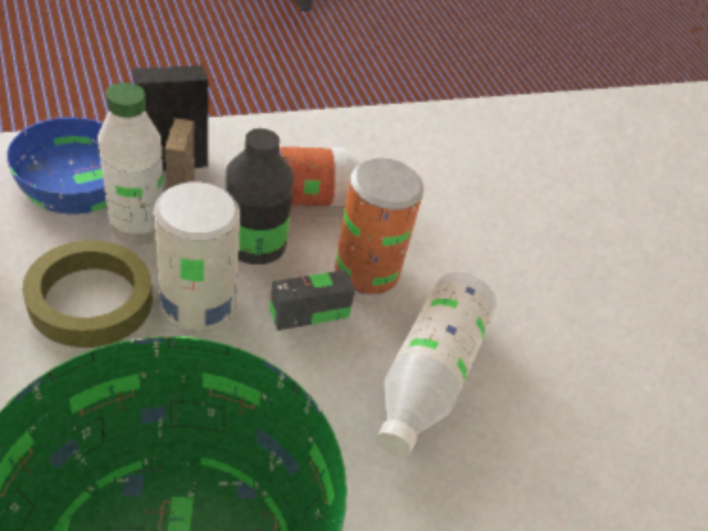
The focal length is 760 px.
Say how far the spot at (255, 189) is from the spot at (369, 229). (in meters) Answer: 0.106
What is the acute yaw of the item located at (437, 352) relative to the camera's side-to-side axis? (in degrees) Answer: 65
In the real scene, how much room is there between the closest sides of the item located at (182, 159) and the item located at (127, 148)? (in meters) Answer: 0.009
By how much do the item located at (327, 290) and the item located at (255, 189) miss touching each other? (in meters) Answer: 0.057
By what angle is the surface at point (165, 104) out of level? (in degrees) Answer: 90
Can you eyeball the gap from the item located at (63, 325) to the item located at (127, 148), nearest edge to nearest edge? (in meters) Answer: 0.024
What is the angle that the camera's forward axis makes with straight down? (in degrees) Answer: 44
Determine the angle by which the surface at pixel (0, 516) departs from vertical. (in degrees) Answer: 10
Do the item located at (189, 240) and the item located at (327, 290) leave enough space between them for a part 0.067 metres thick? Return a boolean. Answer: False
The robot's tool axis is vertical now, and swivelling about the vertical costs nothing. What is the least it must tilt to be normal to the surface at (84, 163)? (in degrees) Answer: 0
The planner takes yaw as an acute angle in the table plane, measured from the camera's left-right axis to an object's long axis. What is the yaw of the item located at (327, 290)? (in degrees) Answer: 19
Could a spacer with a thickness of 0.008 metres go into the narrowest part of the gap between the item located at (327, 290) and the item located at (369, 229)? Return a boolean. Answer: True
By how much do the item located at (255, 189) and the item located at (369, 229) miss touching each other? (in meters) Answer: 0.051
